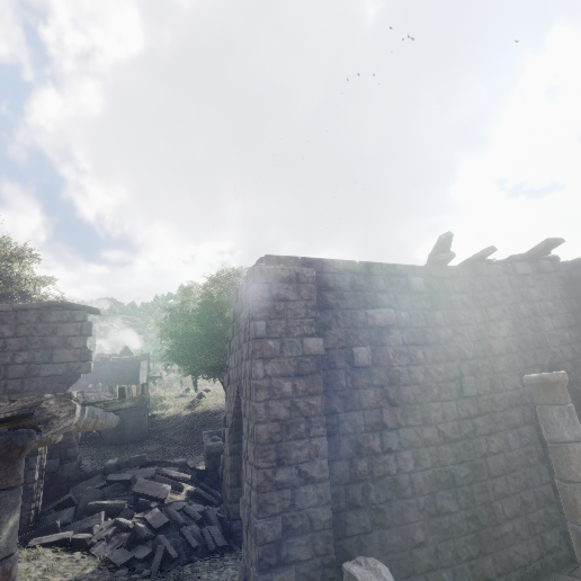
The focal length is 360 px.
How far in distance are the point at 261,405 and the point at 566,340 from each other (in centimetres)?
881

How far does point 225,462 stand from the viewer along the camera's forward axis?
11963 millimetres

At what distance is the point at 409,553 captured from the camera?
7.01 metres

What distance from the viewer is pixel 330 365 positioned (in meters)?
7.49

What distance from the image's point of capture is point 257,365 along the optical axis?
6.72m

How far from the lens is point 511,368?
896 cm

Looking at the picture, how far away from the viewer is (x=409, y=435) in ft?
25.0

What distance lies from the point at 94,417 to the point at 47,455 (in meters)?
12.6

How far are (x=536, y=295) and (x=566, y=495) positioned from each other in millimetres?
6368

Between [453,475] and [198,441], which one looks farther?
[198,441]

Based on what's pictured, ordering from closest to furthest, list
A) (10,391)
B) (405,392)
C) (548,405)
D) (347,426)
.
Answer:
(548,405) < (347,426) < (405,392) < (10,391)

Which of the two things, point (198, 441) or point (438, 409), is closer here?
point (438, 409)

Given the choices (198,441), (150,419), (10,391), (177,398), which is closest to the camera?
(10,391)

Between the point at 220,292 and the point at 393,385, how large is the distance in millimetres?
16297

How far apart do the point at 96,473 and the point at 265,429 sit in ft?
35.8

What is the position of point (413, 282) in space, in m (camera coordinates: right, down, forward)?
(3.04, -0.21, 8.66)

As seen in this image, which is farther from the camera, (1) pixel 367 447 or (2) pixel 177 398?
(2) pixel 177 398

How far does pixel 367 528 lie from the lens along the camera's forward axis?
6.92 meters

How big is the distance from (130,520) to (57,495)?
490 centimetres

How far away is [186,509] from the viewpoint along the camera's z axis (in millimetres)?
10867

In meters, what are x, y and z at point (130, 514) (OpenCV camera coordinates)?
(-4.41, 6.18, 10.75)

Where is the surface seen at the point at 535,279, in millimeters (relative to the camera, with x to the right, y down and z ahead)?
(7156, -310, 10131)

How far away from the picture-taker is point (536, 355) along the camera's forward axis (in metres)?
9.32
